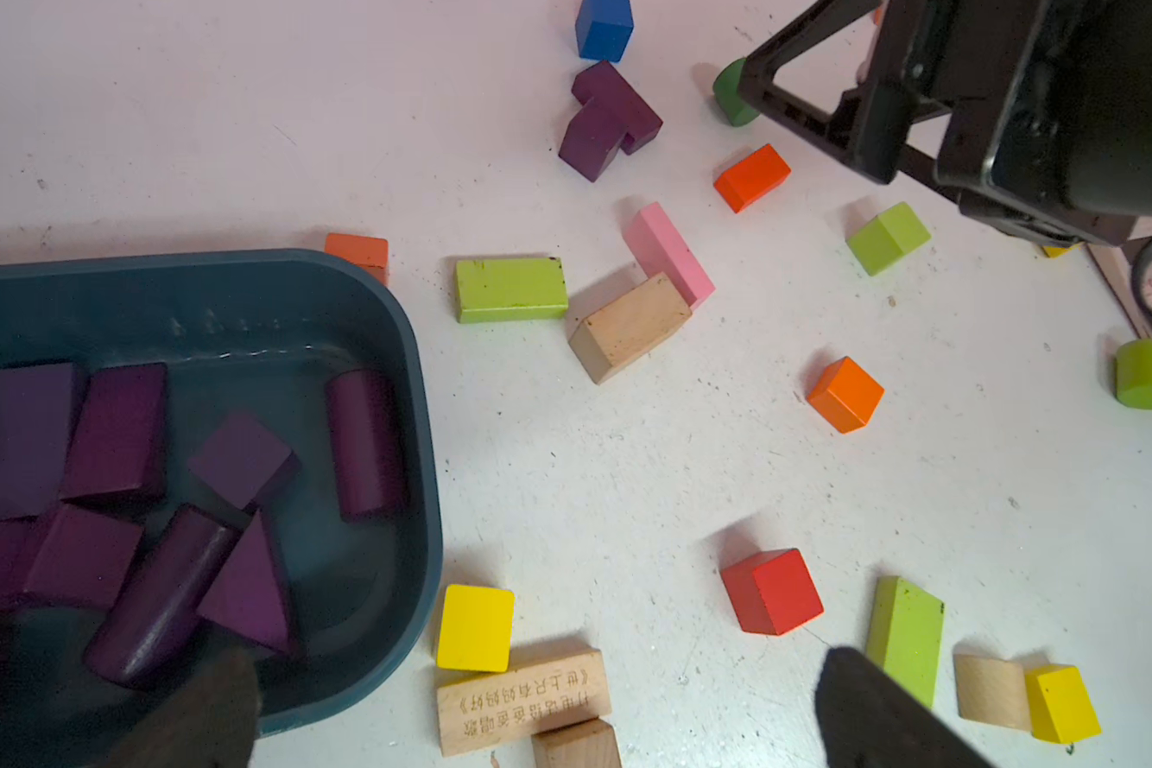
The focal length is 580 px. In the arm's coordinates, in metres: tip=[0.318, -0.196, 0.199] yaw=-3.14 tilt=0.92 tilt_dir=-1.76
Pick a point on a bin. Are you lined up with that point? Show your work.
Bin: pixel (67, 275)
Going straight down, the gripper lands at: (444, 655)
Offset right in the image: about -0.152 m
Offset up in the image: about 0.122 m
Image right, in the arm's axes = (cos(yaw), sin(yaw)) = (cos(-3.14), sin(-3.14)) = (-1.000, -0.002)
Image up, in the arm's axes = (-sin(yaw), cos(yaw)) = (0.002, -1.000)
Move = offset right * image right + offset up * image up = -0.152 * (-1.000, -0.002) + 0.122 * (0.002, -1.000) = (0.152, -0.122) m
New position = tip + move = (0.318, -0.196) + (0.152, -0.122) = (0.470, -0.318) m
Length of the move = sqrt(0.152^2 + (-0.122)^2) = 0.195 m
Lined up (within 0.02 m)? 0.195 >= 0.02, so no
